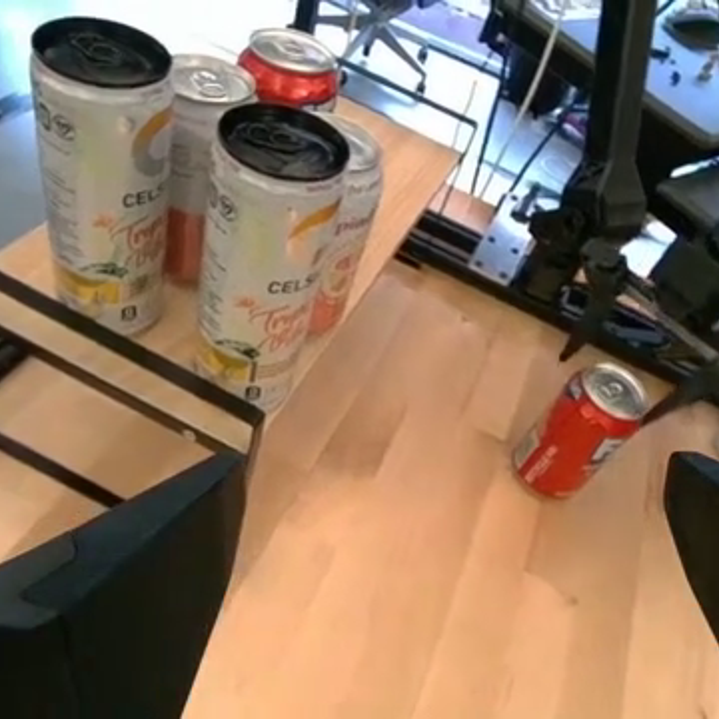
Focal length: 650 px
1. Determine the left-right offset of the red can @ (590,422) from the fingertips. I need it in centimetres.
The left-right offset of the red can @ (590,422) with respect to the end effector is 14.1 centimetres right.
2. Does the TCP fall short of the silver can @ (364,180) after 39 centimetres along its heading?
no
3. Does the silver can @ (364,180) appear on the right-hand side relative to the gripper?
no
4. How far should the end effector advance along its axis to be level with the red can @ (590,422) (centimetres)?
The approach-axis offset between the TCP and the red can @ (590,422) is 34.9 centimetres.
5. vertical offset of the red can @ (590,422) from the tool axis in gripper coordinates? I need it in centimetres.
For the arm to point straight at the red can @ (590,422), its up/down shift in the gripper frame is 15.1 centimetres down.
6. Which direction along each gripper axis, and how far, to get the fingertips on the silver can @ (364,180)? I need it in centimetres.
Measured from the fingertips in the tool frame, the silver can @ (364,180) lies 2.4 centimetres left, 3.2 centimetres up and 25.0 centimetres forward.
